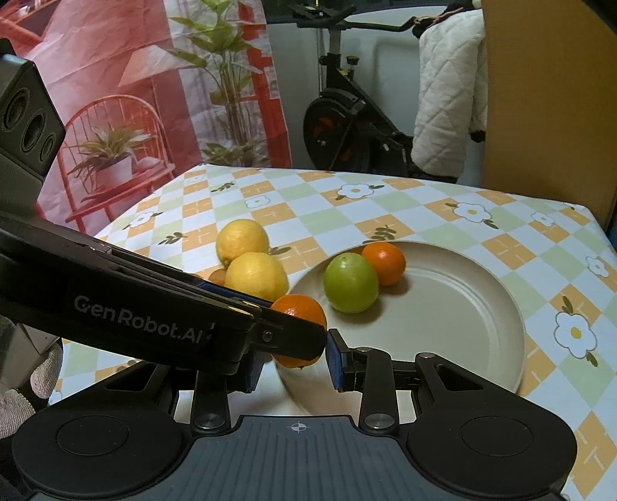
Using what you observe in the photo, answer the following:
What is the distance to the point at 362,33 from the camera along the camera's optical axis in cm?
103.8

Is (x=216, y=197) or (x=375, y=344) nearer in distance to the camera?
(x=375, y=344)

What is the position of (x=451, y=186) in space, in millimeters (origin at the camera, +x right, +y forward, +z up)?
(248, 402, 135)

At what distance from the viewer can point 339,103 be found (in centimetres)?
109.1

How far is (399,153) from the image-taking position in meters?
0.958

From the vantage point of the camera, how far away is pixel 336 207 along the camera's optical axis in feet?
1.283

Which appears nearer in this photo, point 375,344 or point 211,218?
point 375,344

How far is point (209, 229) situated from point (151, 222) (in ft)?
0.492

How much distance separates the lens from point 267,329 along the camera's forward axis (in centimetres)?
11.2

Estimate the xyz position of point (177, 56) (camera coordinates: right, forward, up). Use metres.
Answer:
(-0.415, 0.736, 0.744)

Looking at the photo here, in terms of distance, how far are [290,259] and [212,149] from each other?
879 mm

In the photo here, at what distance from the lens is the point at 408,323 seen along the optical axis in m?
0.219

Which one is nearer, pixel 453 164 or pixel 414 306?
pixel 414 306

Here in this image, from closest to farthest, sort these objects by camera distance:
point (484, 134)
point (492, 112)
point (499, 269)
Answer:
point (499, 269)
point (492, 112)
point (484, 134)

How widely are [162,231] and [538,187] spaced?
698 mm

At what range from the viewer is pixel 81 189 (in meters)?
0.770

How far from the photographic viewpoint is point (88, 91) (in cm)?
62.0

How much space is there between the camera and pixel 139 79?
70.7 centimetres

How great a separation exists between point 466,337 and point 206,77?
43.08 inches

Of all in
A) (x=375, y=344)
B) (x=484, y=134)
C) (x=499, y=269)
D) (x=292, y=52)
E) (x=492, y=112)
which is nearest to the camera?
(x=375, y=344)

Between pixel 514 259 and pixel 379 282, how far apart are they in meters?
0.179

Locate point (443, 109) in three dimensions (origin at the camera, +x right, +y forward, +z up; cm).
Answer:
(37.3, 58.0, 40.8)

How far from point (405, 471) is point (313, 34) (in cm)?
178.3
